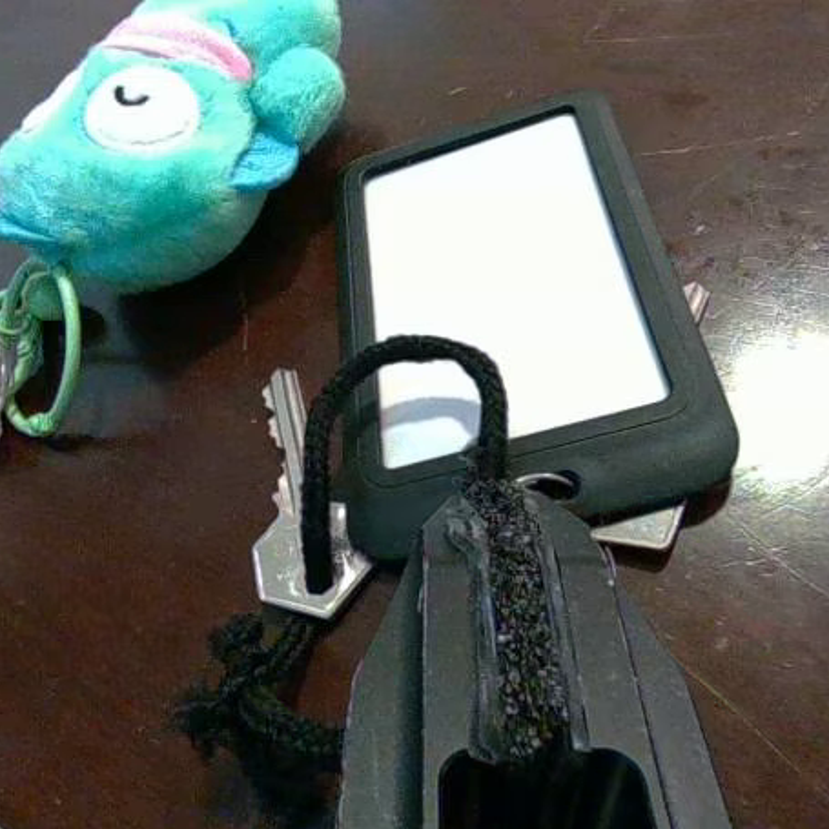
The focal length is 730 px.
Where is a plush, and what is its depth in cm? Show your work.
Location: (137, 173)
Endpoints: (84, 60), (263, 198)
Span in pixels = sqrt((263 - 84)**2 + (198 - 60)**2) = 226 px
Real span ~ 5.0 cm
Distance from the camera = focal length * real span / span in pixels = 730 * 5.0 / 226 = 16.2 cm
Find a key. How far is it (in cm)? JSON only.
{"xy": [279, 565], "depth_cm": 12.7}
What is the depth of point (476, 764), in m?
0.065
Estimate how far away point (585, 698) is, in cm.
6.9
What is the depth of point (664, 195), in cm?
15.4
